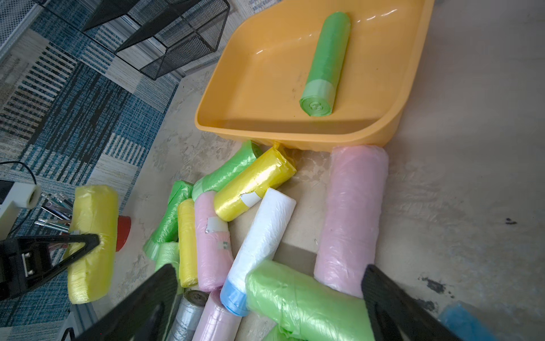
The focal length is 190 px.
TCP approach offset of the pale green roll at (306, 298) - 1.9 in
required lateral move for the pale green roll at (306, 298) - right
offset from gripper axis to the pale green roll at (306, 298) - right: 1.4 in, down: 3.7 in
